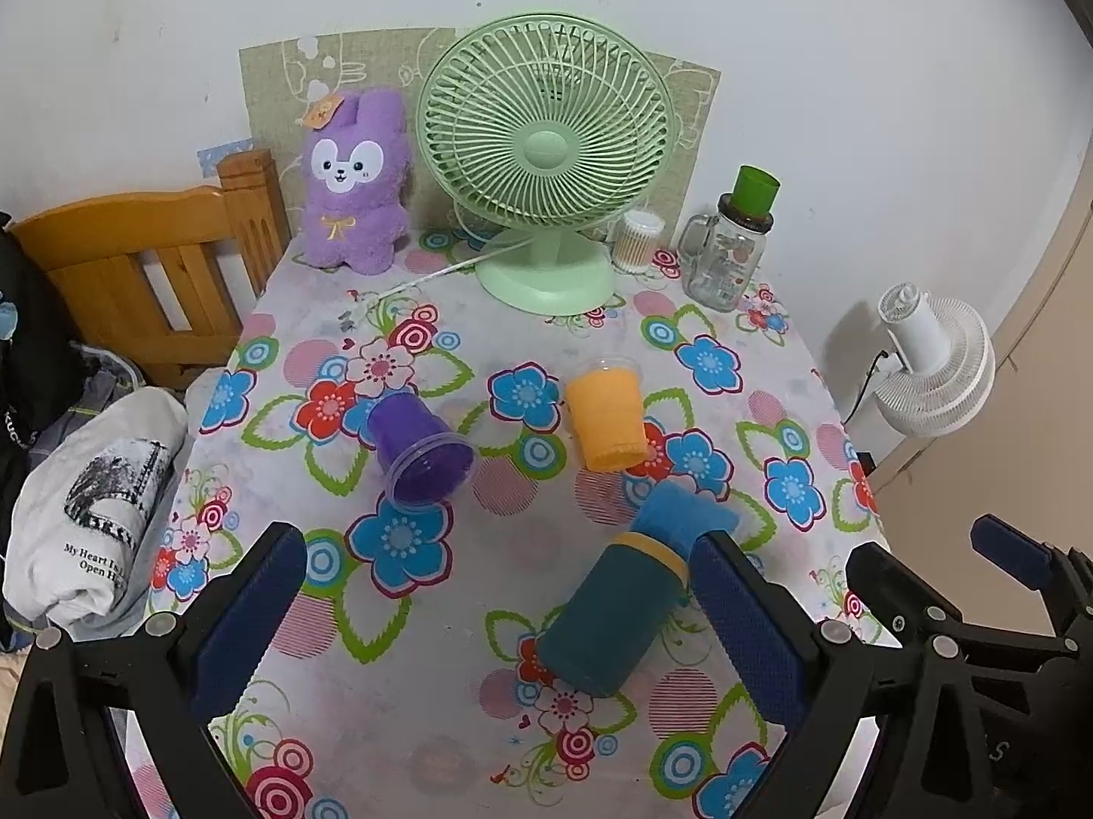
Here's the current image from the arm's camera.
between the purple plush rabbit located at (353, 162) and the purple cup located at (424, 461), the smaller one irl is the purple cup.
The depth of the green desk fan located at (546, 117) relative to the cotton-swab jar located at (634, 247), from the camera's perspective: closer.
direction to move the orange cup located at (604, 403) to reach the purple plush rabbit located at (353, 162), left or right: left
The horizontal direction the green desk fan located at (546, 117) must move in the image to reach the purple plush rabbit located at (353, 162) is left.
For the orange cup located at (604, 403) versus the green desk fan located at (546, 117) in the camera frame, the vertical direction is down.
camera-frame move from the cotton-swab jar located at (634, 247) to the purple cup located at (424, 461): 23 cm to the left, 24 cm down and 22 cm back
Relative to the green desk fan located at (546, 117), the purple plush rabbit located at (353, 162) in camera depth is farther.
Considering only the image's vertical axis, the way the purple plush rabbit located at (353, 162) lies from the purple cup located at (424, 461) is up.
